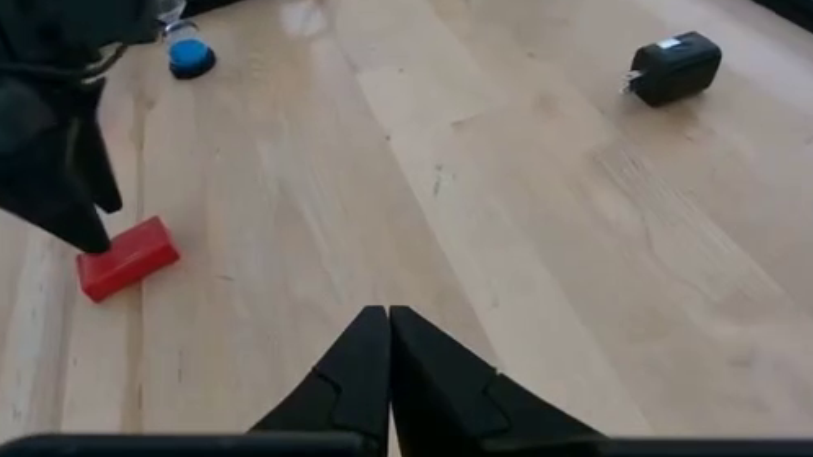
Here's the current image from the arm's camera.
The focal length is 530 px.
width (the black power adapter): 0.038 m
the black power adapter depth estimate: 0.327 m
